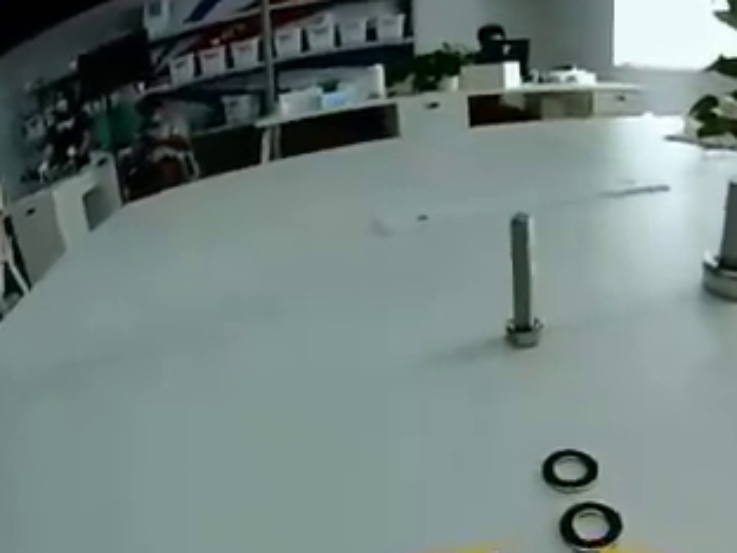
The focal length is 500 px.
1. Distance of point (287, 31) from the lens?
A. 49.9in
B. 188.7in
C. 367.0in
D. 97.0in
B.
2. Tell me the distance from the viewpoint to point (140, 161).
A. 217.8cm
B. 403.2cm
B.
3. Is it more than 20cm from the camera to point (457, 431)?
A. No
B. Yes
A.
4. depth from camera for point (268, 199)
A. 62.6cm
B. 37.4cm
A.
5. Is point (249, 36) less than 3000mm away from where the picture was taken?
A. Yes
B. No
B.
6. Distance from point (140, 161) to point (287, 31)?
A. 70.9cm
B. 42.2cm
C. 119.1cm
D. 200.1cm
D.
